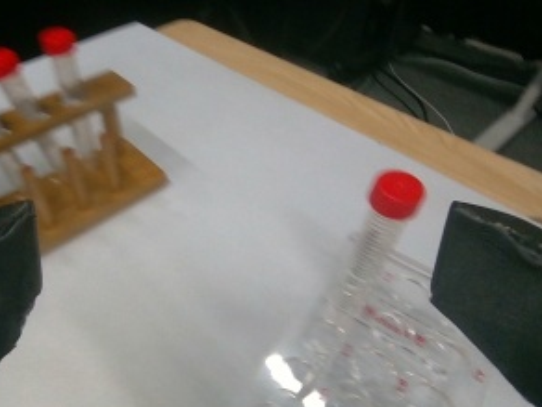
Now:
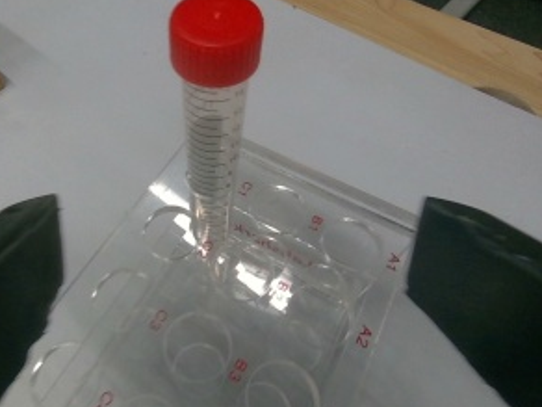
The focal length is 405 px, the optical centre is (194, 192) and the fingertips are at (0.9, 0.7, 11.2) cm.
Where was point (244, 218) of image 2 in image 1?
[384, 296]
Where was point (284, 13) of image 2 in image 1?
[372, 148]
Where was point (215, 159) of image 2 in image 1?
[373, 255]
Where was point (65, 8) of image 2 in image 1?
[205, 129]
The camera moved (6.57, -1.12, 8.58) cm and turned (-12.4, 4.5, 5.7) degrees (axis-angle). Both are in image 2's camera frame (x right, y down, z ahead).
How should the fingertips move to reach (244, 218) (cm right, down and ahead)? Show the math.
Same point in image 1: (384, 296)
Lens distortion: small
Corrected for the turn = (384, 296) rotated by (12.4, -4.5, -5.7) degrees = (347, 188)
Parallax in x = 347 - 244 = 103 px
Pixels from centre = 347 - 194 = 153 px
Depth = (focal length * move right - pixels from centre * move ahead) / parallax = (405 * 6.57 - 153 * 8.58) / 103 = (2660.85 - 1312.74) / 103 = 1348.11 / 103 = 13.1 cm
Right of the camera = (x - centre x) * depth / focal length = (244 - 194) * 13.1 / 405 = 1.6 cm
Down from the camera = (y - centre y) * depth / focal length = (218 - 192) * 13.1 / 405 = 0.8 cm
Offset = (right, down, depth) - fingertips = (1.6, 0.8, 13.1) - (0.9, 0.7, 11.2) = (0.7, 0.1, 1.9) cm
If I closed now, would that point be between the fingertips? no
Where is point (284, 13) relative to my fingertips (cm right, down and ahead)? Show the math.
Same point in image 1: (372, 148)
Lens distortion: small
Corrected for the turn = (372, 148) rotated by (12.4, -4.5, -5.7) degrees = (334, 42)
Parallax in x = 334 - 284 = 50 px
Pixels from centre = 334 - 194 = 140 px
Depth = (focal length * move right - pixels from centre * move ahead) / parallax = (405 * 6.57 - 140 * 8.58) / 50 = (2660.85 - 1201.2) / 50 = 1459.65 / 50 = 29.2 cm
Right of the camera = (x - centre x) * depth / focal length = (284 - 194) * 29.2 / 405 = 6.5 cm
Down from the camera = (y - centre y) * depth / focal length = (13 - 192) * 29.2 / 405 = -12.9 cm
Offset = (right, down, depth) - fingertips = (6.5, -12.9, 29.2) - (0.9, 0.7, 11.2) = (5.6, -13.6, 18.0) cm
If I closed now, would that point be between the fingertips? no
